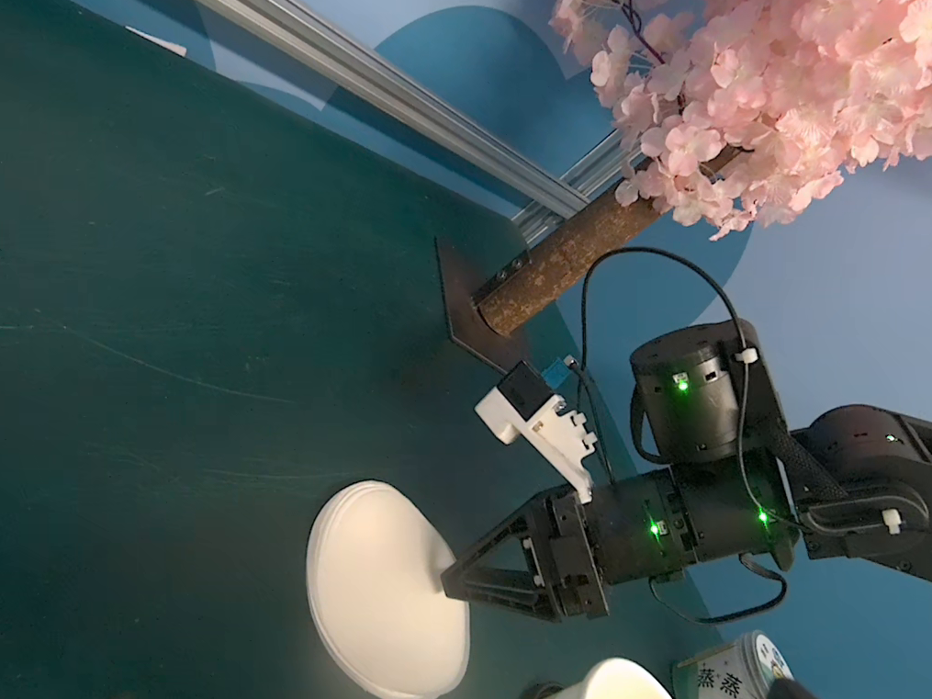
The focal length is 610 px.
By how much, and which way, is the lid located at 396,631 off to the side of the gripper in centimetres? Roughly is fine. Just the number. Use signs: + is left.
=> 3
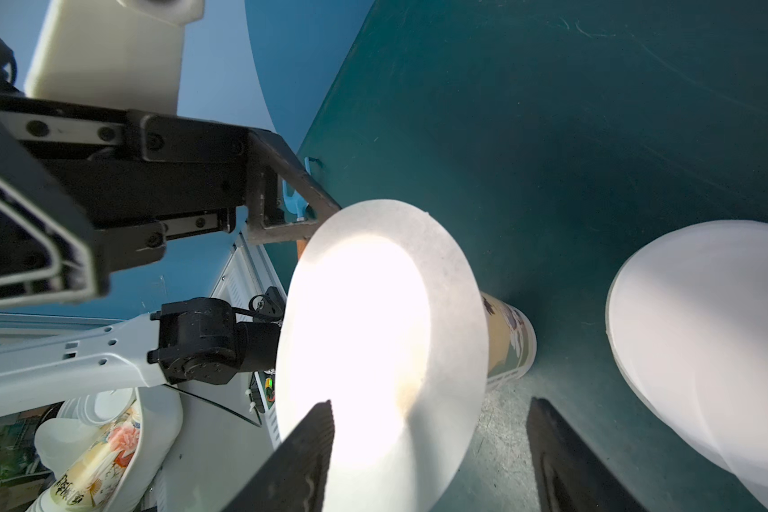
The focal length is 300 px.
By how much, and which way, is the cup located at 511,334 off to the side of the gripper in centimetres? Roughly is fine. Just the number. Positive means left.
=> -6
